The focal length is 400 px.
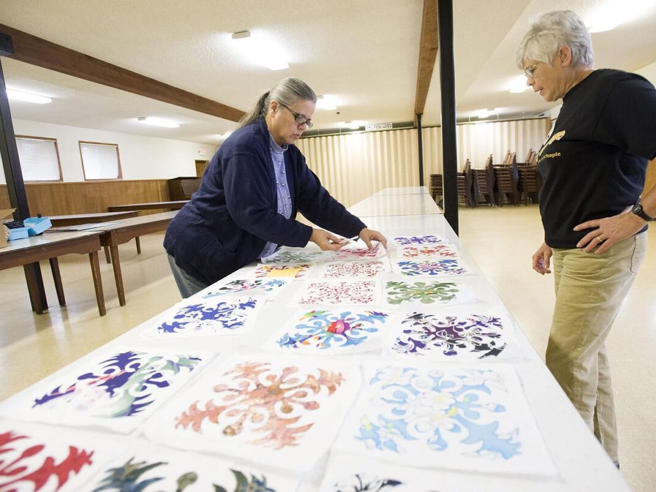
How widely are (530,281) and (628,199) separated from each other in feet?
9.18

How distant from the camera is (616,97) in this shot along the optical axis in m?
1.01

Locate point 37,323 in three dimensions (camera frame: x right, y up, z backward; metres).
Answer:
(-2.61, -0.70, -3.70)

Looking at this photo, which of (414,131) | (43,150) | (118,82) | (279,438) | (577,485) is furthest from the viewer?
(414,131)

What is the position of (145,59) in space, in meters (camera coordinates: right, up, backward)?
(-2.22, 2.27, -4.94)

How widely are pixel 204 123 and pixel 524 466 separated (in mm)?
10058

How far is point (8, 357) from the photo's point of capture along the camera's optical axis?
299 cm

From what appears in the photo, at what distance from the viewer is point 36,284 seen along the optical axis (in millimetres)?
3952

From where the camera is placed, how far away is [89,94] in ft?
20.4

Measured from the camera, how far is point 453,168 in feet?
9.25

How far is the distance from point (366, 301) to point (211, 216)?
0.78 metres

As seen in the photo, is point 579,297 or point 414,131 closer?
point 579,297

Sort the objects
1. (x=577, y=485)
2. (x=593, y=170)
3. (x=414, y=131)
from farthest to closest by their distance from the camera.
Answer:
(x=414, y=131), (x=593, y=170), (x=577, y=485)

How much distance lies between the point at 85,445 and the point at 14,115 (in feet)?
29.5

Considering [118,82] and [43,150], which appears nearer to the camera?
[118,82]

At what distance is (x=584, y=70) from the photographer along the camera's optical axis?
1.17 meters

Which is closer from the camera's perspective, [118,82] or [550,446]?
[550,446]

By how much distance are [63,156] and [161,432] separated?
9.94 meters

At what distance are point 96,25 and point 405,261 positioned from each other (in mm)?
4060

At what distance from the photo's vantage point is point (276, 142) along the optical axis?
1634 millimetres

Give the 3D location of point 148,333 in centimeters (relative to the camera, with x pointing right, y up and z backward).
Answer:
(-43, -21, -97)

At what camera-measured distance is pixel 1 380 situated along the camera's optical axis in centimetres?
264

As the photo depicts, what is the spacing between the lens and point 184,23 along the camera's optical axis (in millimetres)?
3923
